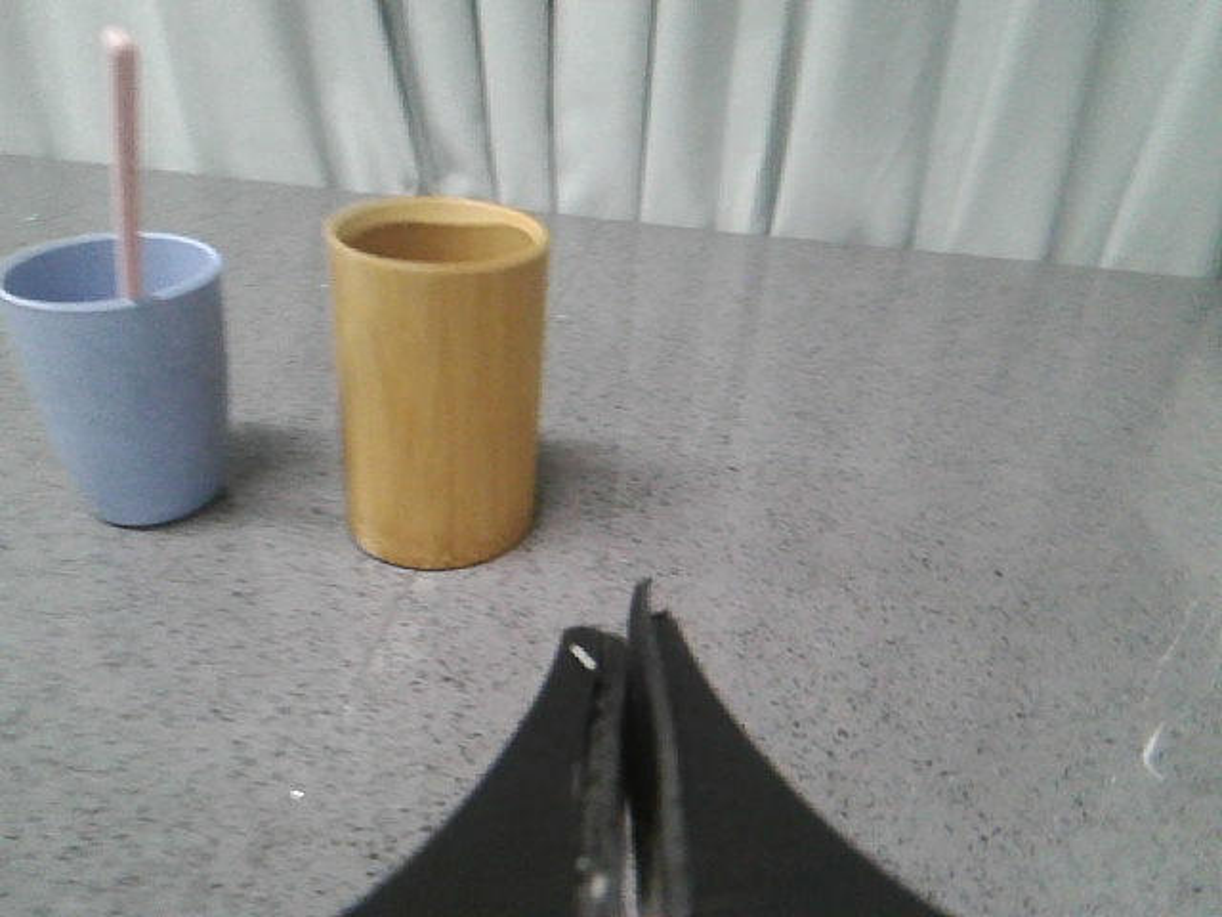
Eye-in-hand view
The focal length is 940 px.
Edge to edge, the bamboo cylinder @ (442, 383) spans 3.0 inches.
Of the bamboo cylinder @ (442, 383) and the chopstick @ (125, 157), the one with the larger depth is the bamboo cylinder.
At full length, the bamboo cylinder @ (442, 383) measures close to 5.9 inches.
